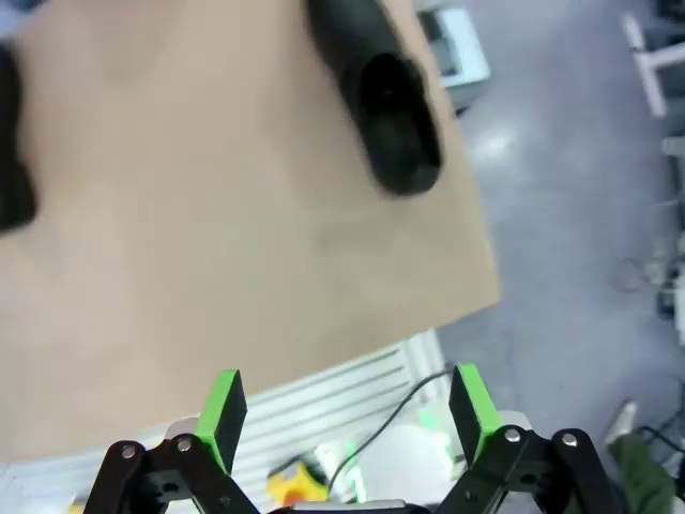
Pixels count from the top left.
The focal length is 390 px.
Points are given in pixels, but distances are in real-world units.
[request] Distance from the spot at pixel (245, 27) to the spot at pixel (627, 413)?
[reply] 2.245m.
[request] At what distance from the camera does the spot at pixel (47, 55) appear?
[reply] 0.339m.
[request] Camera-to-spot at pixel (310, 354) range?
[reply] 0.438m.
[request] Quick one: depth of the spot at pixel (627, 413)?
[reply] 1.530m.
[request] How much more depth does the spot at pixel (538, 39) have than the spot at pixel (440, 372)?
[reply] 0.626m.
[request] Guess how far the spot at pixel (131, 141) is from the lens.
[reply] 0.376m.
